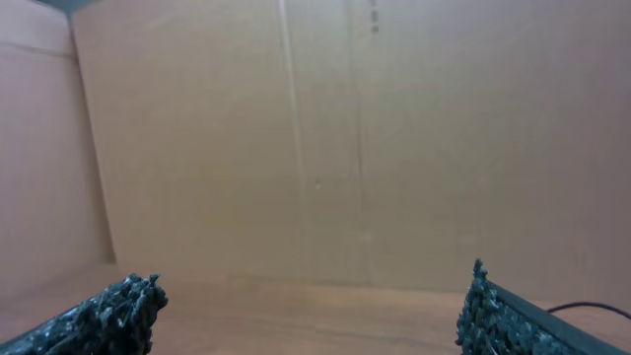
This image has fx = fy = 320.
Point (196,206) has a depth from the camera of 33.2 inches.
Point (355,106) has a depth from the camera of 25.2 inches.
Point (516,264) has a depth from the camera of 22.6 inches.
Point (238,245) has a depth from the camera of 31.9 inches.
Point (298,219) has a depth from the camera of 28.8 inches.
